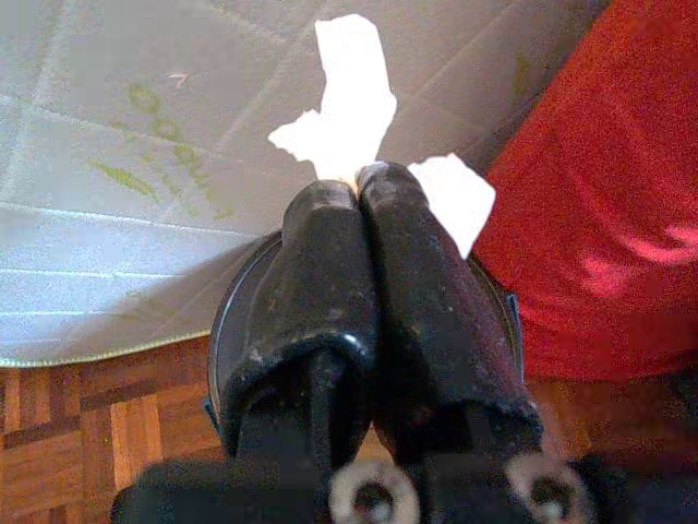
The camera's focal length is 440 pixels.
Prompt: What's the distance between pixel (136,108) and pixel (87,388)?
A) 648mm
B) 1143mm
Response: A

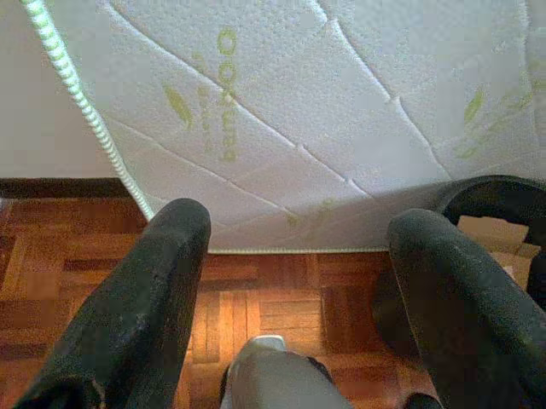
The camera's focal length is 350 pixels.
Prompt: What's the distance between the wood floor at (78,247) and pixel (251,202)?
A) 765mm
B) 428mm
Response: B

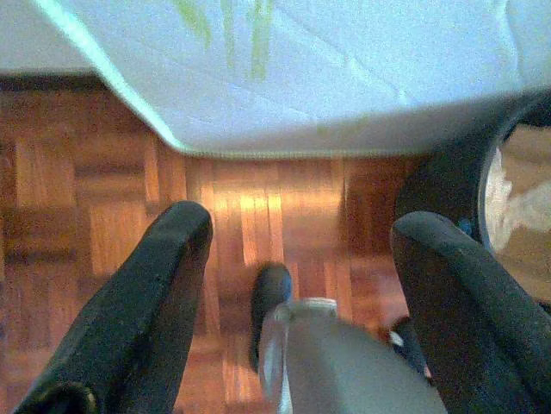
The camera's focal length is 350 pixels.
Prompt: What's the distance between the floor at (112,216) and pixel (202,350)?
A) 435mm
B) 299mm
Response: B

